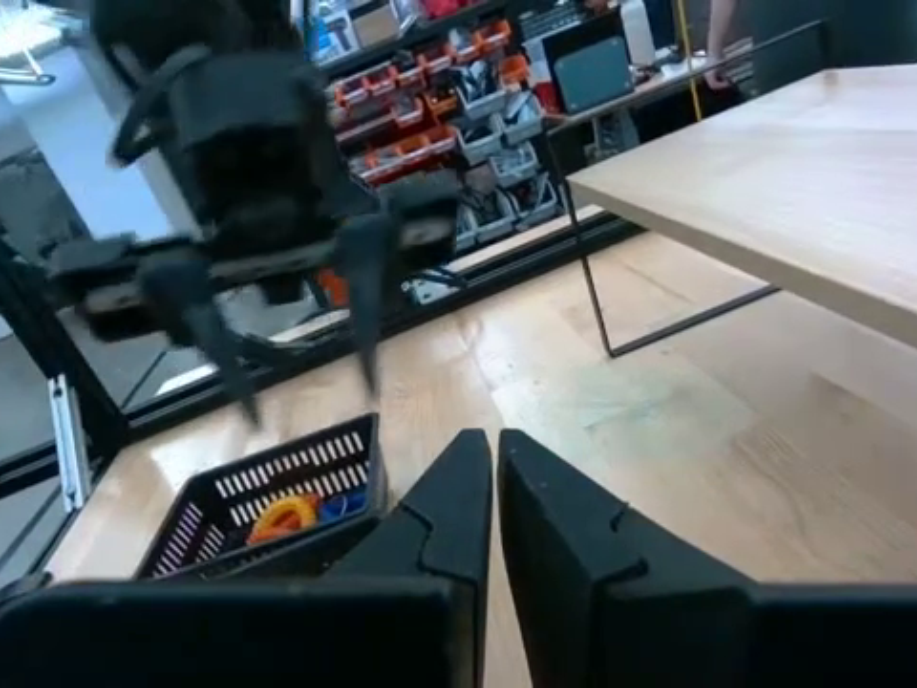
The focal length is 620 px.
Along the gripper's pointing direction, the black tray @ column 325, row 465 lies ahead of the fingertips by 29.1 cm.
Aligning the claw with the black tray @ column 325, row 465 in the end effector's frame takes 8.6 cm left and 18.0 cm down.
